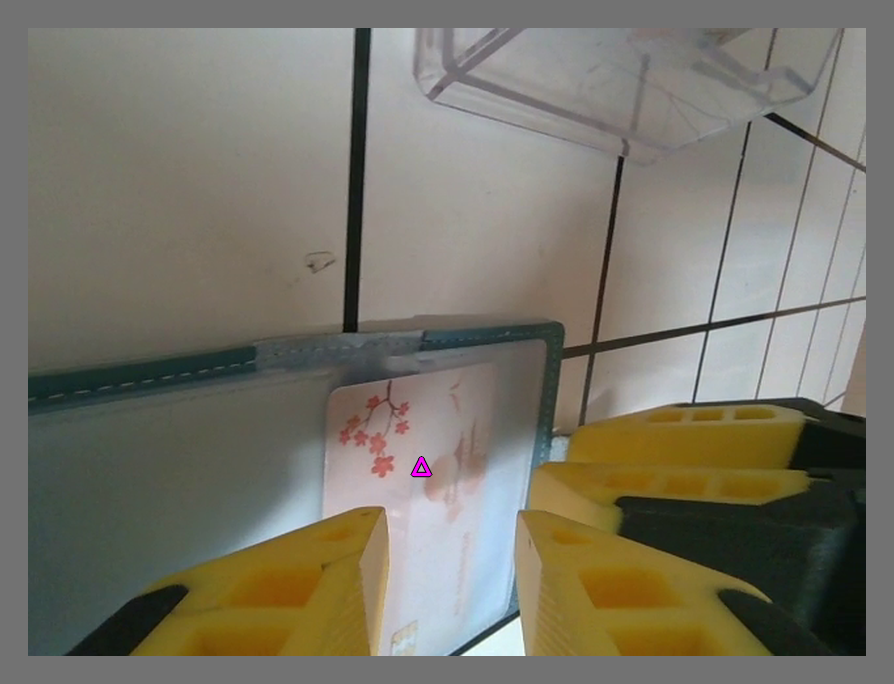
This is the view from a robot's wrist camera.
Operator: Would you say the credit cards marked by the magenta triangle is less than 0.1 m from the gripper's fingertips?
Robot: yes
